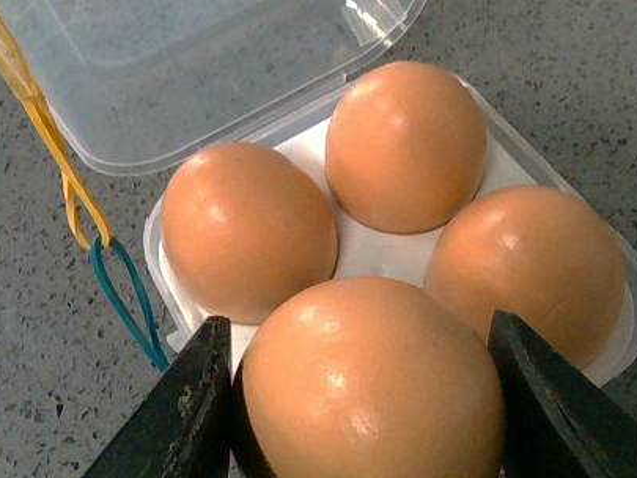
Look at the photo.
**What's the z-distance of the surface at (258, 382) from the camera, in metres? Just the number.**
0.087

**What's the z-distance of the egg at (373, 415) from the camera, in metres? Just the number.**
0.079

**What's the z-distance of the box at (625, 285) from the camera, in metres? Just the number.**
0.139

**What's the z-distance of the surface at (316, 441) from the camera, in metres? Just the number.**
0.080

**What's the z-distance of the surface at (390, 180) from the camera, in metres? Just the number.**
0.154

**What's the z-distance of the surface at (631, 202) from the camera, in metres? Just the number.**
0.198

